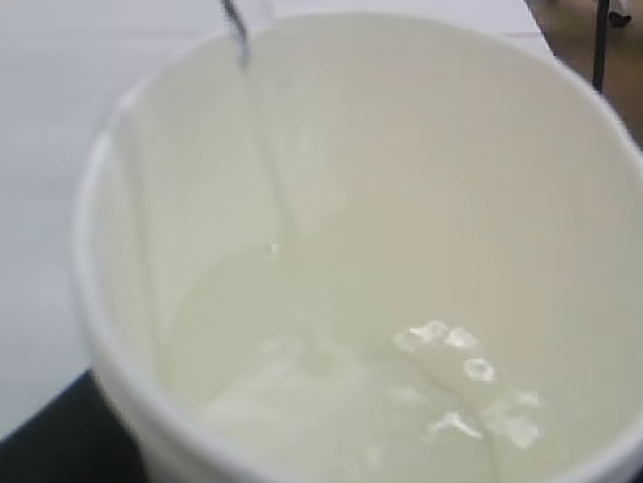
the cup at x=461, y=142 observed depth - 12 centimeters
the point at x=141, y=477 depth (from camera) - 11 centimeters
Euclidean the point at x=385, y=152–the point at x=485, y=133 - 2 centimeters
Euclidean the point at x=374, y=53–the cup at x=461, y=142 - 2 centimeters
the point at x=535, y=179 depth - 11 centimeters
